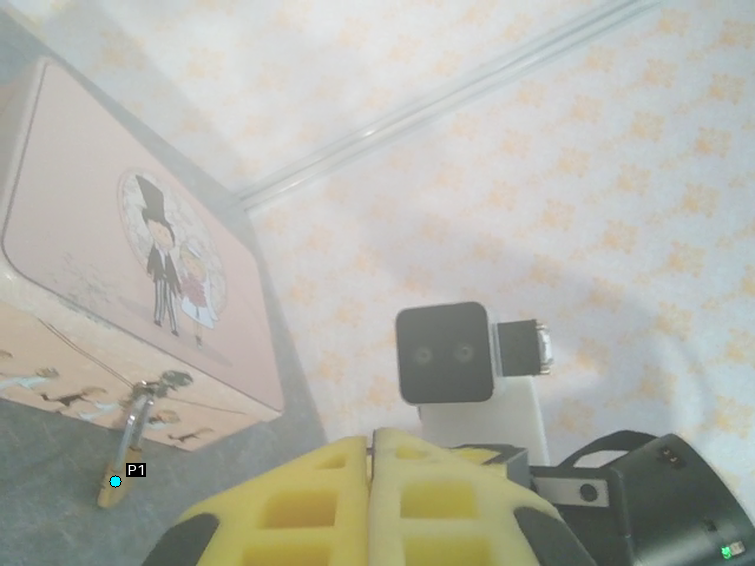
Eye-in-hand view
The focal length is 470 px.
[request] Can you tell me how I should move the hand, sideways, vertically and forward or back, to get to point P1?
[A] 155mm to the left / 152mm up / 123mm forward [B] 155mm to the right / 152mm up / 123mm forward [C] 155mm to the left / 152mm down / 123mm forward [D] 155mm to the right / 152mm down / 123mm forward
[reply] C
